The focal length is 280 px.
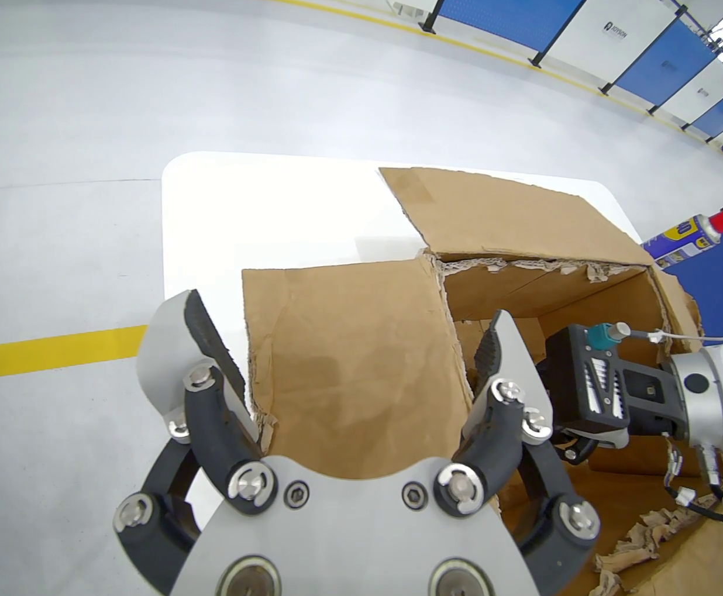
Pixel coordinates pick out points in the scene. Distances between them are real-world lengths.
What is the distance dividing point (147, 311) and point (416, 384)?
1.015m

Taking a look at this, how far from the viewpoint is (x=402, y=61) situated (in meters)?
1.970

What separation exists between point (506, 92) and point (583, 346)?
9.623 feet

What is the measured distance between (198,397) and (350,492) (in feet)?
0.166

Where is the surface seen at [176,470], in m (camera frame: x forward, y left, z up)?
(0.076, 0.053, -0.050)

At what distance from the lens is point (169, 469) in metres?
0.076

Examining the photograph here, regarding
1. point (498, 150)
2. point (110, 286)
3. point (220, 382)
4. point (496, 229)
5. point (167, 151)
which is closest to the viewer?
point (220, 382)

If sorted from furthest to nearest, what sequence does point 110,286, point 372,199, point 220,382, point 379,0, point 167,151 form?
point 379,0, point 167,151, point 110,286, point 372,199, point 220,382

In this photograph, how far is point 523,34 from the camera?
2555 millimetres

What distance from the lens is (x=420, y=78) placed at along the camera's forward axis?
1955mm

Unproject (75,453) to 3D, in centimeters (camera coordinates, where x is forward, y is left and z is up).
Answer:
(67.0, 77.0, -41.9)

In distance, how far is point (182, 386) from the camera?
0.284 ft

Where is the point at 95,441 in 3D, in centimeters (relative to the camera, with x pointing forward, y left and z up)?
(69.6, 73.1, -39.3)

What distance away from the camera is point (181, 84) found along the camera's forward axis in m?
1.275

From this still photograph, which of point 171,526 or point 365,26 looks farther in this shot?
point 365,26

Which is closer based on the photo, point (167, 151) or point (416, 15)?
point (167, 151)

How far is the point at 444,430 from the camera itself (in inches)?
5.36

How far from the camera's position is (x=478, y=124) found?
6.351ft

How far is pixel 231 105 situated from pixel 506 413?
67.24 inches

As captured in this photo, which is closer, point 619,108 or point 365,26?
point 365,26

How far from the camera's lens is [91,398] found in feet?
2.393

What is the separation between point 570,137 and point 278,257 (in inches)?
120.73

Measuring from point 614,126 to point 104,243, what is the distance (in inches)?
174.27
